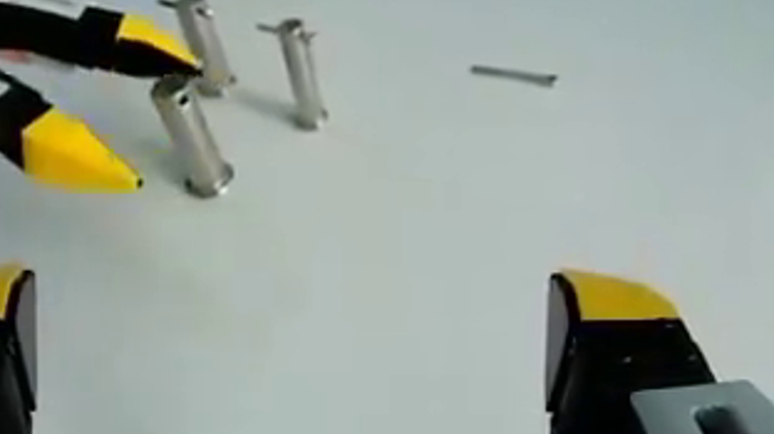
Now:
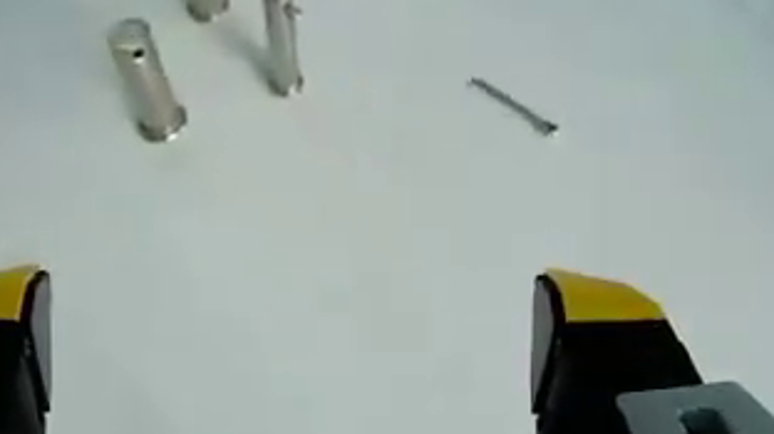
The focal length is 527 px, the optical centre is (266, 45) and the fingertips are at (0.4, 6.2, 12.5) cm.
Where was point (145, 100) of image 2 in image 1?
[193, 158]
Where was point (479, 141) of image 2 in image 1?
[496, 108]
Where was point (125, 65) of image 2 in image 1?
[172, 120]
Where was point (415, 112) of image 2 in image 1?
[432, 106]
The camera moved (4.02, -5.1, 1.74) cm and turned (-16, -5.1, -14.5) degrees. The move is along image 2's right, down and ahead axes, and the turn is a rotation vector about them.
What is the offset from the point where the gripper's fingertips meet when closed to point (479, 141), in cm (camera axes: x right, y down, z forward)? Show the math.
In image 1: (496, 108)
Lens distortion: significant, but it mostly cancels in the depth
Corrected for the turn = (496, 108) rotated by (16, 5.1, 14.5) degrees = (546, 25)
Disparity in y = 25 − 141 = -116 px
Pixels from centre = 25 − 45 = -20 px
Depth = (focal length × move down − pixels from centre × move ahead) / disparity = (527 × (-5.1) − (-20) × 1.74) / (-116) = (-2687.7 − (-34.8)) / (-116) = -2652.9 / (-116) = 22.9 cm
Right of the camera ≈ 9.9 cm
Down from the camera ≈ 4.5 cm
Offset = (right, down, depth) − fingertips = (9.9, 4.5, 22.9) − (0.4, 6.2, 12.5) = (9.5, -1.7, 10.4) cm
Would closing now pinch that exact spot? no
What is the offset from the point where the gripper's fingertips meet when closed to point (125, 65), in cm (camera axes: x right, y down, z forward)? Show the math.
In image 1: (172, 120)
Lens distortion: small
Corrected for the turn = (172, 120) rotated by (16, 5.1, 14.5) degrees = (222, -47)
Disparity in y = -47 − 65 = -112 px
Pixels from centre = -47 − 45 = -92 px
Depth = (focal length × move down − pixels from centre × move ahead) / disparity = (527 × (-5.1) − (-92) × 1.74) / (-112) = (-2687.7 − (-160.08)) / (-112) = -2527.62 / (-112) = 22.6 cm
Right of the camera ≈ -6.2 cm
Down from the camera ≈ 0.9 cm
Offset = (right, down, depth) − fingertips = (-6.2, 0.9, 22.6) − (0.4, 6.2, 12.5) = (-6.6, -5.3, 10.1) cm
Would closing now pinch that exact spot? no
